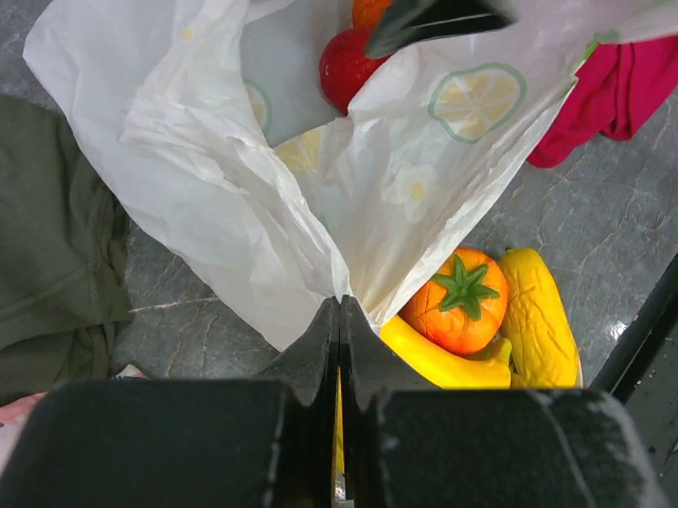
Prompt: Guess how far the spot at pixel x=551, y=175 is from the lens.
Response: about 392 mm

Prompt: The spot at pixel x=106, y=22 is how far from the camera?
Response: about 242 mm

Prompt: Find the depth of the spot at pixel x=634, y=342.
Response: about 393 mm

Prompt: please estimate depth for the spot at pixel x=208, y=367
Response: about 309 mm

